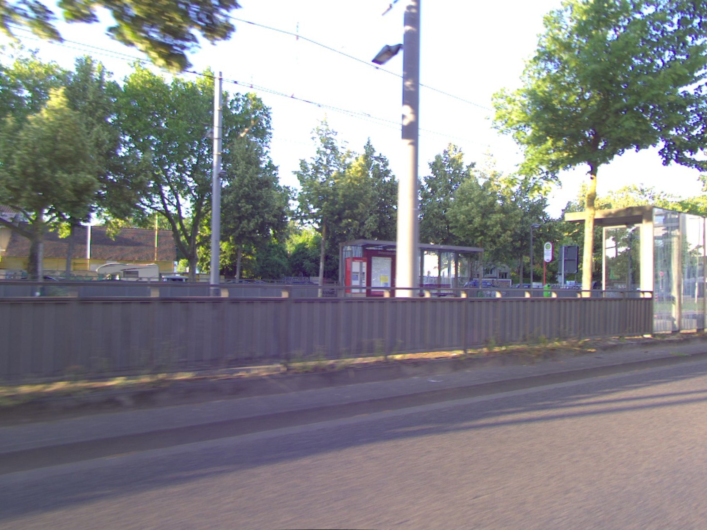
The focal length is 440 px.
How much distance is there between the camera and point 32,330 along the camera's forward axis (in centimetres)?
364

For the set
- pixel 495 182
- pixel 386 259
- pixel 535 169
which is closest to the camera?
pixel 535 169

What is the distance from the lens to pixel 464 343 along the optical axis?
6.47m

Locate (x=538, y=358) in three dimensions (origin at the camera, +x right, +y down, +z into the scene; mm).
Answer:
(2942, 1435, 7110)

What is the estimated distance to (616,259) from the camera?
176 feet

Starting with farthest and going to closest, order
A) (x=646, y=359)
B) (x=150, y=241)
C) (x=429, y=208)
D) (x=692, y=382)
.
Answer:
(x=150, y=241)
(x=429, y=208)
(x=646, y=359)
(x=692, y=382)

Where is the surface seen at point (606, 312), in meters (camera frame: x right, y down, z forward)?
(4.85, 0.89, 8.63)

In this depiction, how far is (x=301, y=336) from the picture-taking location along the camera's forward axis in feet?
16.6

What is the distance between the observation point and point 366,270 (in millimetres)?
20222

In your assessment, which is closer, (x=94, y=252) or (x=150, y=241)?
(x=94, y=252)

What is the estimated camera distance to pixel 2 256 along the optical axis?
39.0 m

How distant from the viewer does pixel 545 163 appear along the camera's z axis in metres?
9.25

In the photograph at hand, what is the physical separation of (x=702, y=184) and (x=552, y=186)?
28.9 feet

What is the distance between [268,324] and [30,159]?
12065mm

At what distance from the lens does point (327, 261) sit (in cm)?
5619

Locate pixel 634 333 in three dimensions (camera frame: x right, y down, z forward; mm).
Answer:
(5777, 1362, 9277)

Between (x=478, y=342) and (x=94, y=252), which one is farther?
(x=94, y=252)

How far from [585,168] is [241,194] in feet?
72.0

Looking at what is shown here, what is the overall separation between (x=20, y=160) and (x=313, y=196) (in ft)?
34.3

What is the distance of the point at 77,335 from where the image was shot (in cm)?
384

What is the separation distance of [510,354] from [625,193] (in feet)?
193

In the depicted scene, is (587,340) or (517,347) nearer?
(517,347)

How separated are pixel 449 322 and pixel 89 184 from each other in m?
12.1
